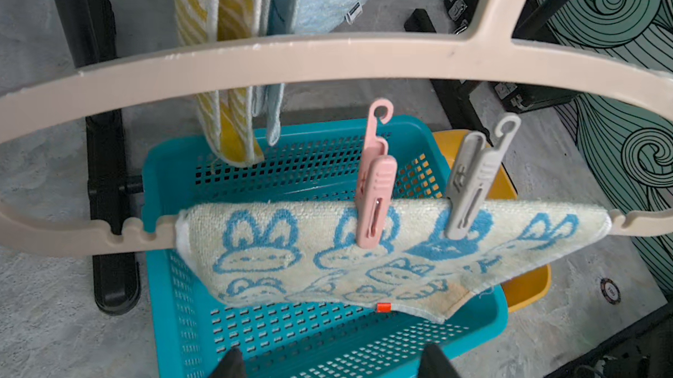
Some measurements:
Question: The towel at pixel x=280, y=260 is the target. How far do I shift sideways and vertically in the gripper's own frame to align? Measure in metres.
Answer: left: 0.029 m, down: 0.061 m

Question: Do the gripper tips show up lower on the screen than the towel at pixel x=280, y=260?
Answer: yes

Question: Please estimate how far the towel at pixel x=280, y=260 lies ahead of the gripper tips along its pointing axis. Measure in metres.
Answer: 0.098 m

